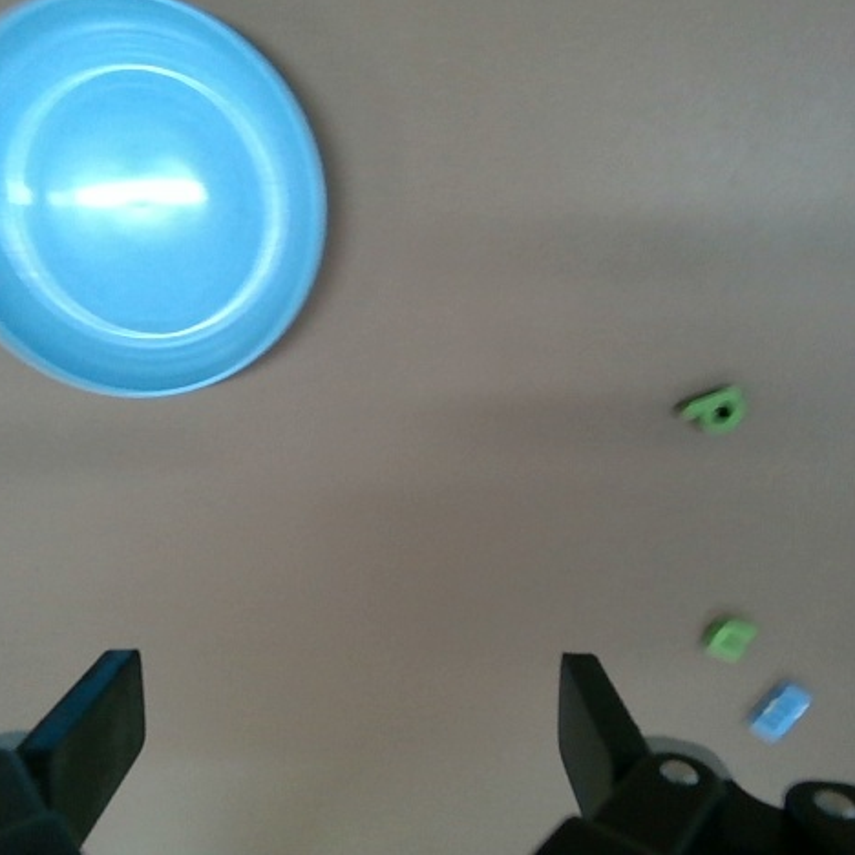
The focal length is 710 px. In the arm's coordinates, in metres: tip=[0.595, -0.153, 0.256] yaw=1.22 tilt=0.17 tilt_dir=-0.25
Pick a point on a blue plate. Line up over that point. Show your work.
Blue plate: pixel (123, 179)
Where the gripper would land: (369, 418)
Gap right in the picture ~ -0.127 m
Gap up in the picture ~ 0.135 m
Picture right, in the arm's axes = (cos(yaw), sin(yaw)) = (cos(1.22), sin(1.22)) = (0.344, 0.939)
Picture up, in the arm's axes = (-sin(yaw), cos(yaw)) = (-0.939, 0.344)
Move = gap right * picture right + gap up * picture up = -0.127 * (0.344, 0.939) + 0.135 * (-0.939, 0.344) = (-0.170, -0.073) m
Goal = tip + move = (0.595, -0.153) + (-0.170, -0.073) = (0.425, -0.226) m
Distance to move = sqrt((-0.170)**2 + (-0.073)**2) = 0.185 m
Lined up to begin with (within 0.02 m)? 0.185 >= 0.02, so no
